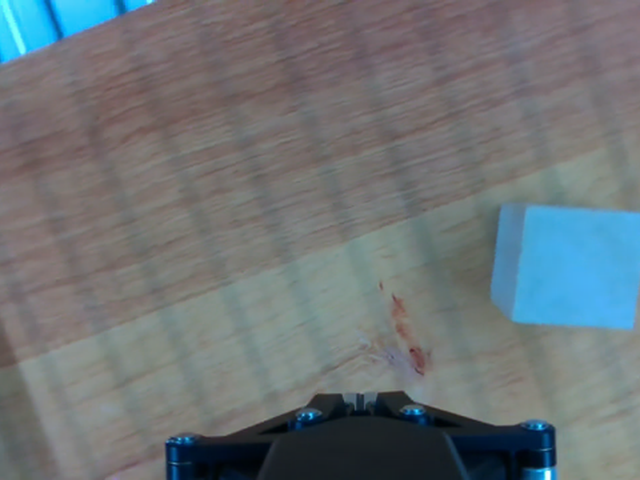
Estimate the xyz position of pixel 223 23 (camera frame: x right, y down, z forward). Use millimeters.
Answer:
(-53, -120, 342)

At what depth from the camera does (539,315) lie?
11.22 inches

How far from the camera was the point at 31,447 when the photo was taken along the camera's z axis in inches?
15.03

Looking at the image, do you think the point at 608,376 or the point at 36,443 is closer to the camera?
the point at 608,376

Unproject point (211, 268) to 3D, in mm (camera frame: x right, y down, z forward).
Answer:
(-64, 17, 360)

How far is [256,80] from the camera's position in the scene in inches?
13.57

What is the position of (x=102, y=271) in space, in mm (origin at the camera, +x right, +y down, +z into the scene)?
(-128, 19, 366)

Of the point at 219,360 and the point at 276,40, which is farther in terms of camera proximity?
the point at 219,360

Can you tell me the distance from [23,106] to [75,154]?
0.128ft

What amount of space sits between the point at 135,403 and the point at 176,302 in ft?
0.22

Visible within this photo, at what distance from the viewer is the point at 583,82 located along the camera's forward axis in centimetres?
32.8

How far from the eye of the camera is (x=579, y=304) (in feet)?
0.93

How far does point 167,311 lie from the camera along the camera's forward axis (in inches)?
14.37

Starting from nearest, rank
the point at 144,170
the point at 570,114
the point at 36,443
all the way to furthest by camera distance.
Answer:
the point at 570,114
the point at 144,170
the point at 36,443

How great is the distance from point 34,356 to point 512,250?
0.29m

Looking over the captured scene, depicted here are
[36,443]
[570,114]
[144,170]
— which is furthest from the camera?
[36,443]

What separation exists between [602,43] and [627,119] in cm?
4.4

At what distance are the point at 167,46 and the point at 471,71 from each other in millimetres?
170

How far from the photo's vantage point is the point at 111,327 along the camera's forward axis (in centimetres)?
36.9

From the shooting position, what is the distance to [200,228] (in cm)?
35.8

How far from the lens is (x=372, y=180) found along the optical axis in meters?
0.34

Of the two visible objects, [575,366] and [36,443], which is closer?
[575,366]

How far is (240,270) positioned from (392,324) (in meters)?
0.10
